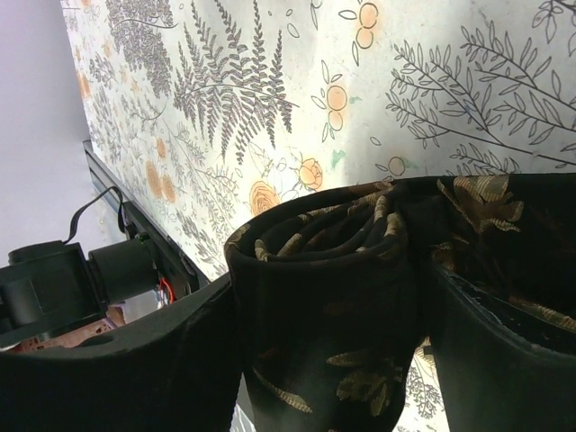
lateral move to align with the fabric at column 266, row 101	4.1 centimetres left.
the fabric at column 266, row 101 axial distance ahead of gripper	10.4 centimetres.
